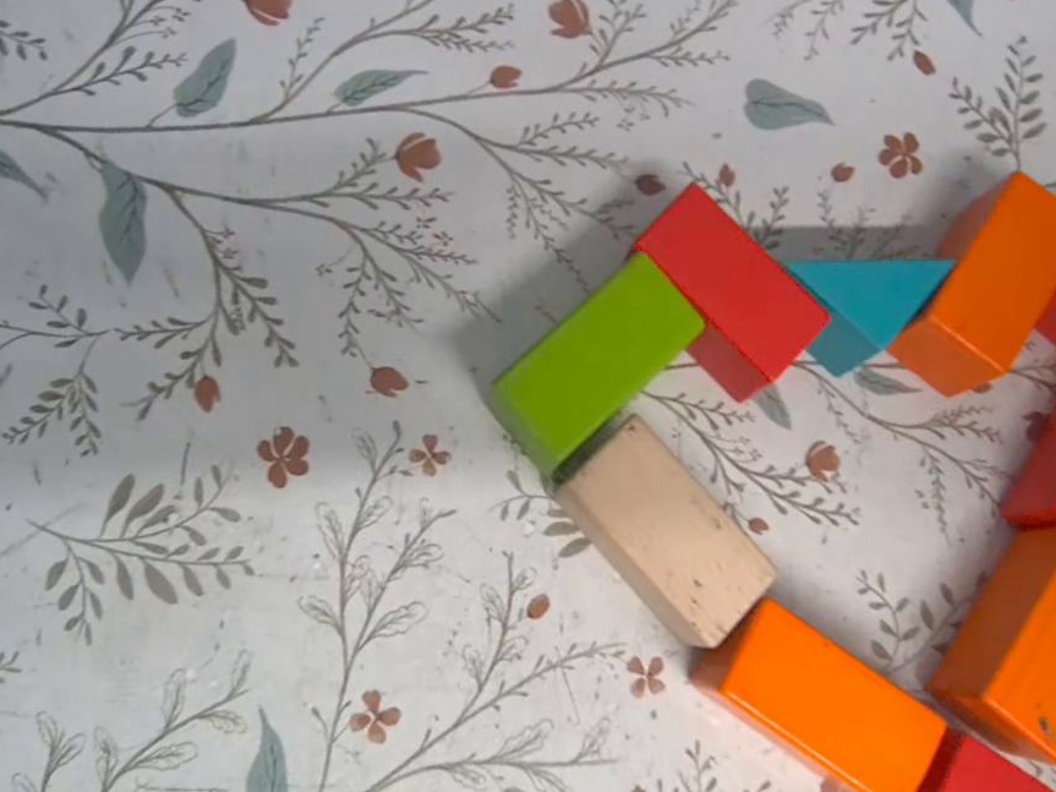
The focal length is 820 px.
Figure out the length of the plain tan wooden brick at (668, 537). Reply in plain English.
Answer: Lengthwise, the plain tan wooden brick at (668, 537) comes in at around 60 millimetres.
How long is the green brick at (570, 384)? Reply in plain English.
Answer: The maximum extent of the green brick at (570, 384) is roughly 64 millimetres.
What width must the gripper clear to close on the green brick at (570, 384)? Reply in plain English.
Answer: The physical width of the green brick at (570, 384) comes out to 29 millimetres.
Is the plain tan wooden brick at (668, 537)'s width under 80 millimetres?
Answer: Yes
